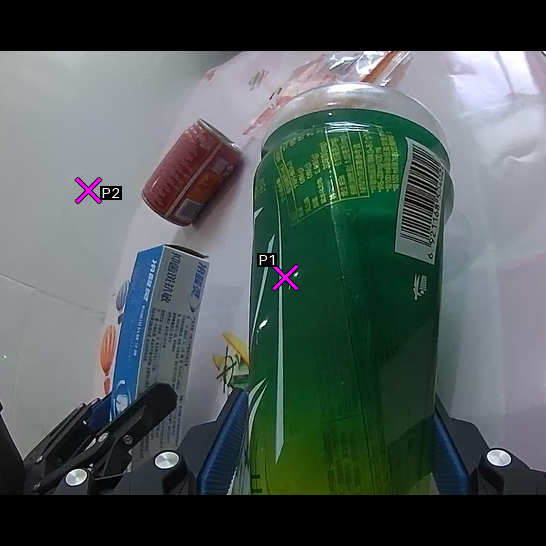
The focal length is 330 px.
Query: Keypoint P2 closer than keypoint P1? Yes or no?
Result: no
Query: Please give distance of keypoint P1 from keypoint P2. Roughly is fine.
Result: 56 centimetres
